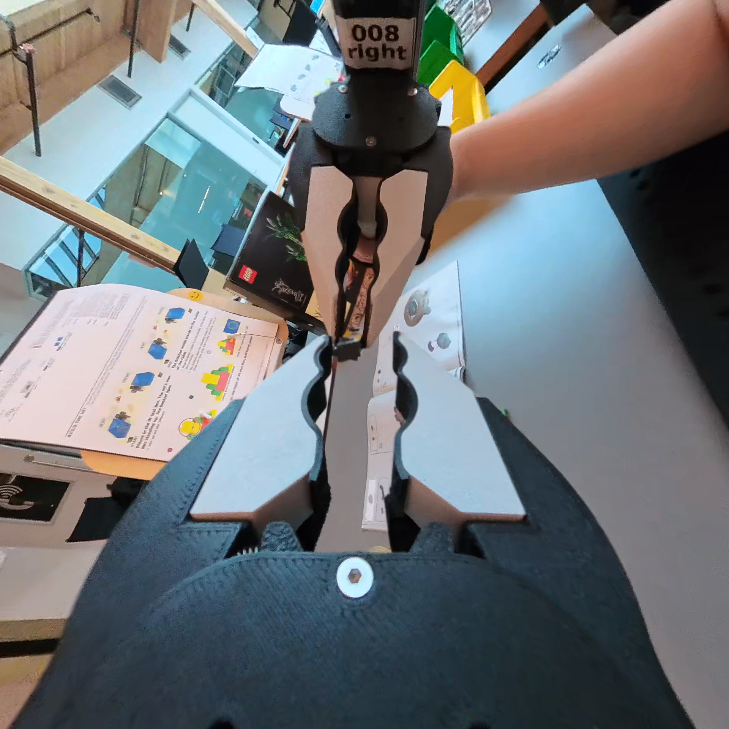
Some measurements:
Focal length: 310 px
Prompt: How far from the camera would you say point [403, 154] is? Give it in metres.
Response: 0.170

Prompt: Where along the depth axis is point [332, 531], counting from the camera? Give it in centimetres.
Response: 46.6

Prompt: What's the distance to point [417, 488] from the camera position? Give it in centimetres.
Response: 6.9

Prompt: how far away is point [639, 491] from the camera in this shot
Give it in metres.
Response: 0.225

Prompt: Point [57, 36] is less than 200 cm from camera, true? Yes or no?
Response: no

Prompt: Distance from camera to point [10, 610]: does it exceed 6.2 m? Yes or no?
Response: no

